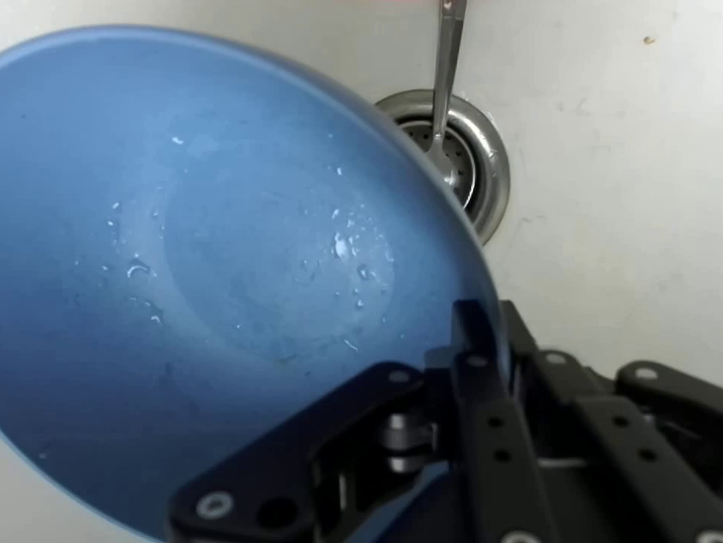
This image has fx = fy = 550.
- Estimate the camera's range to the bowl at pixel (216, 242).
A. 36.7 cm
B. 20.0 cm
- B
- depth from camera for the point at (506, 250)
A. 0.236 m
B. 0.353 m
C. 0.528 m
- B
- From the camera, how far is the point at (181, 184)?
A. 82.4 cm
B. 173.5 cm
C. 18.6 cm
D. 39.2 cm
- C
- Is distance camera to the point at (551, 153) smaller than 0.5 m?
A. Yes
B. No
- A
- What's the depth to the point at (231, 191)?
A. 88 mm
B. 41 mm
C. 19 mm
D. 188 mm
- D
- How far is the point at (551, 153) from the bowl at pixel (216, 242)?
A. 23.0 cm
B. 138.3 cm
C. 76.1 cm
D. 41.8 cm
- A
